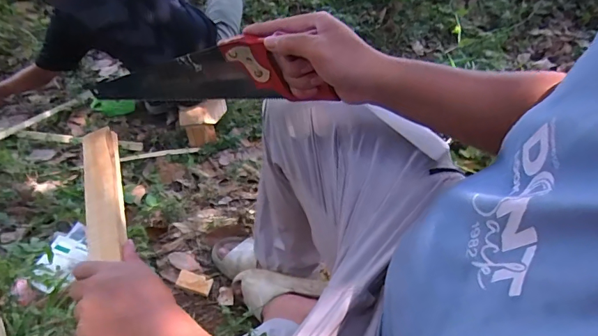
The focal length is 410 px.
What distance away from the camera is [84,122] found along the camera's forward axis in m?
1.79

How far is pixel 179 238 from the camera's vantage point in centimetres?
108.3

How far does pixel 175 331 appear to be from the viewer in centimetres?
39.7

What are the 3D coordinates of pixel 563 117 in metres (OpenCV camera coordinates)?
(0.177, -0.034, 0.293)

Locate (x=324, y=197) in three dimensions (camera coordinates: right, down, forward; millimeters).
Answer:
(35, 42, 593)

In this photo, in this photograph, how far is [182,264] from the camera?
3.244 feet

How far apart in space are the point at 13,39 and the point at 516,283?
2587mm

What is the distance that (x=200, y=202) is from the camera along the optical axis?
4.211ft

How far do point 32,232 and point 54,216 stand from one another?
72 mm

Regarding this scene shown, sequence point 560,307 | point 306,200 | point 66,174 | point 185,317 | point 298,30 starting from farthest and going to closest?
point 66,174
point 306,200
point 298,30
point 185,317
point 560,307

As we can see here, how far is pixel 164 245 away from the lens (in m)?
1.05

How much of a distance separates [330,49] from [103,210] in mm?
369

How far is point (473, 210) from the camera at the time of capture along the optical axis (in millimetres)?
332

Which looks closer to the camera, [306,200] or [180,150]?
[306,200]

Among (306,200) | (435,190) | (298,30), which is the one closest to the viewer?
(298,30)

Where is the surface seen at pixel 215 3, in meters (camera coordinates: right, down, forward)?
(-0.350, -0.685, 1.700)

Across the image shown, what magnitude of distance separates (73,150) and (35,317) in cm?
109.4

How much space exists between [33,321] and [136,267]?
0.40 metres

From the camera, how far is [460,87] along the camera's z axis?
0.48 m

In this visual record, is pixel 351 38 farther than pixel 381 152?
No

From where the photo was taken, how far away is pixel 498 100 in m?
0.48

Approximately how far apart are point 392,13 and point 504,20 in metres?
0.76

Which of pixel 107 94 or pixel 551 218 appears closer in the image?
pixel 551 218
